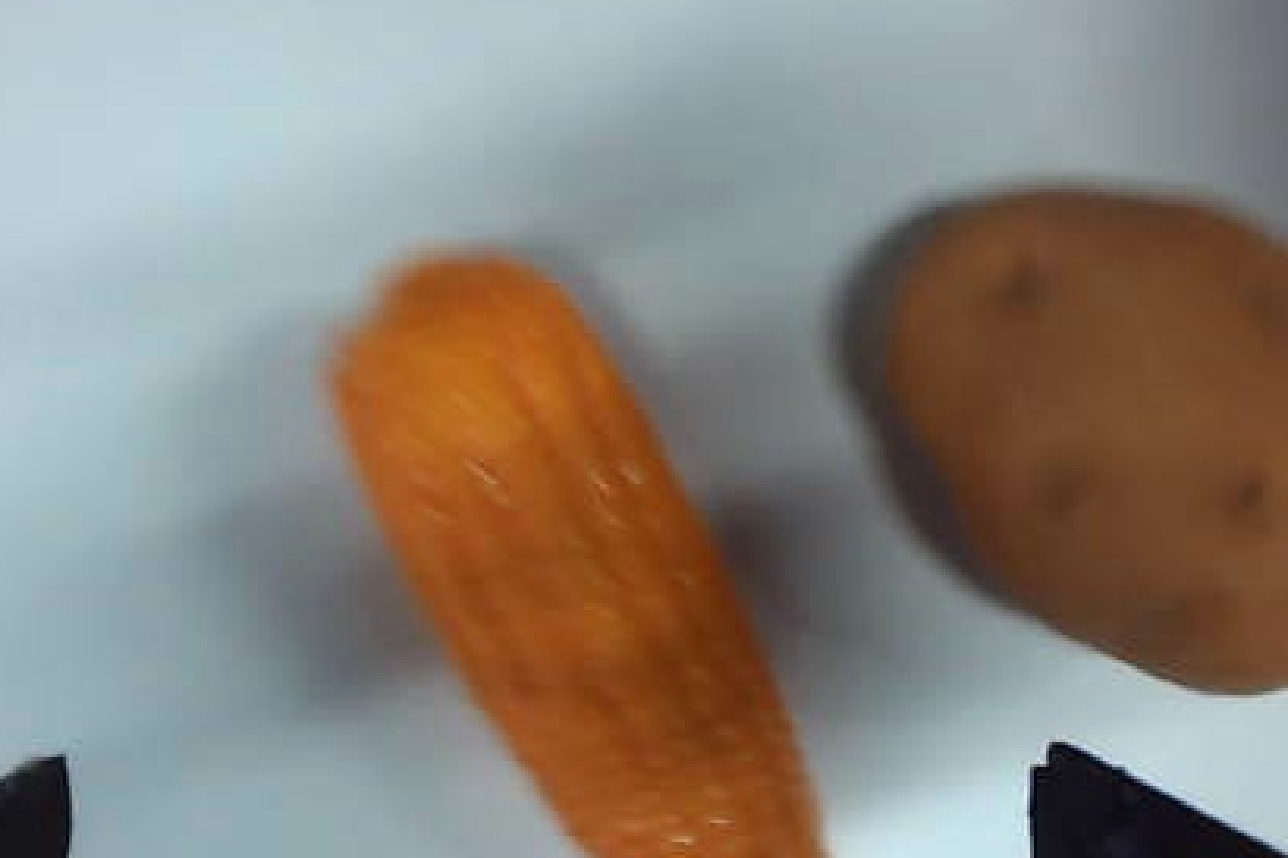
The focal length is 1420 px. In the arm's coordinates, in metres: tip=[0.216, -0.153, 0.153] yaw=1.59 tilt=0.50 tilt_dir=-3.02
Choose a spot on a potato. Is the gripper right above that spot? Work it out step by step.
Potato: pixel (1138, 432)
Where the gripper would land: (590, 766)
Gap right in the picture ≈ 0.080 m
Gap up in the picture ≈ 0.048 m
Picture right, in the arm's axes = (cos(yaw), sin(yaw)) = (cos(1.59), sin(1.59)) = (-0.019, 1.000)
Picture up, in the arm's axes = (-sin(yaw), cos(yaw)) = (-1.000, -0.019)
Move = gap right * picture right + gap up * picture up = 0.080 * (-0.019, 1.000) + 0.048 * (-1.000, -0.019) = (-0.050, 0.079) m
Target = tip + move = (0.216, -0.153) + (-0.050, 0.079) = (0.166, -0.074) m
Distance to move = sqrt((-0.050)^2 + 0.079^2) = 0.093 m
Lined up (within 0.02 m)? 0.093 >= 0.02, so no
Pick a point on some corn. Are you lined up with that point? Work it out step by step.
Corn: pixel (582, 614)
Where the gripper would land: (590, 766)
Gap right in the picture ≈ -0.001 m
Gap up in the picture ≈ 0.023 m
Picture right, in the arm's axes = (cos(yaw), sin(yaw)) = (cos(1.59), sin(1.59)) = (-0.019, 1.000)
Picture up, in the arm's axes = (-sin(yaw), cos(yaw)) = (-1.000, -0.019)
Move = gap right * picture right + gap up * picture up = -0.001 * (-0.019, 1.000) + 0.023 * (-1.000, -0.019) = (-0.023, -0.001) m
Target = tip + move = (0.216, -0.153) + (-0.023, -0.001) = (0.193, -0.154) m
Distance to move = sqrt((-0.023)^2 + (-0.001)^2) = 0.023 m
Lined up (within 0.02 m)? 0.023 >= 0.02, so no
